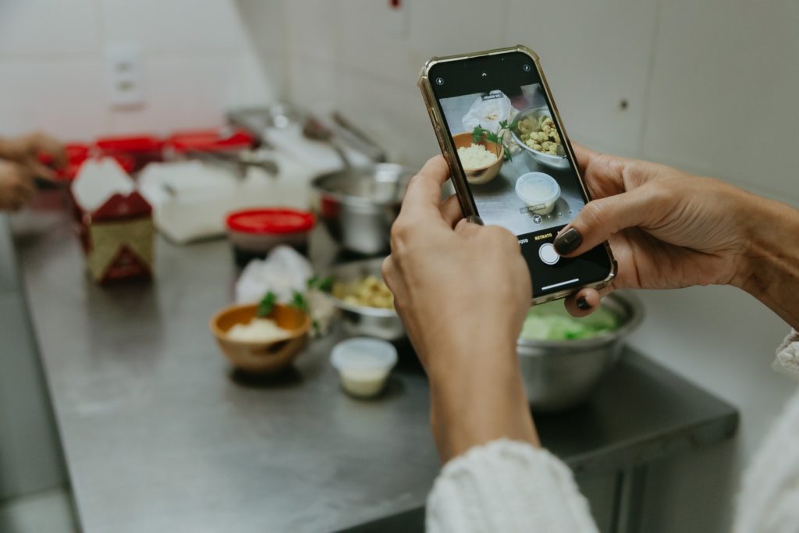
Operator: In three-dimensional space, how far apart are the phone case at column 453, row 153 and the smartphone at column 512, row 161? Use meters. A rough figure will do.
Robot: roughly 0.04 m
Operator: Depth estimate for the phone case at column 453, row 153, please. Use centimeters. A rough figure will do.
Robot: roughly 68 cm
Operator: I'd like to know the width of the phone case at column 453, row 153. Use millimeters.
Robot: roughly 70 mm
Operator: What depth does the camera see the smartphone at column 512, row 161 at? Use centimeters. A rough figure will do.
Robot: roughly 70 cm
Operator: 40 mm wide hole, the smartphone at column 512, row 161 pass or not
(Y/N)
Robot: N
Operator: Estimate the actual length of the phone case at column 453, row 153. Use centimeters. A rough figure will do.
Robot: roughly 16 cm
